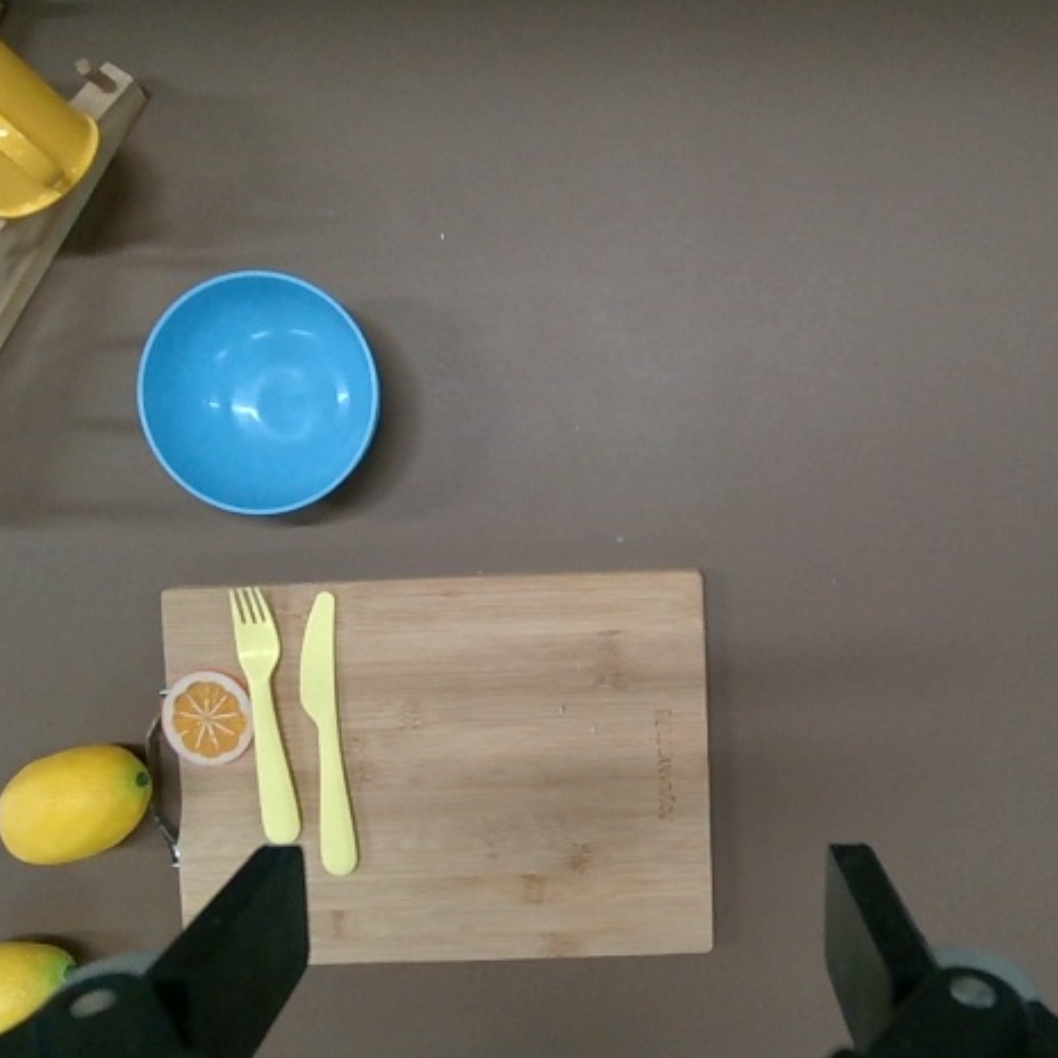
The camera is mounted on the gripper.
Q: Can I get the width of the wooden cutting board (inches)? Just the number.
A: 9.9
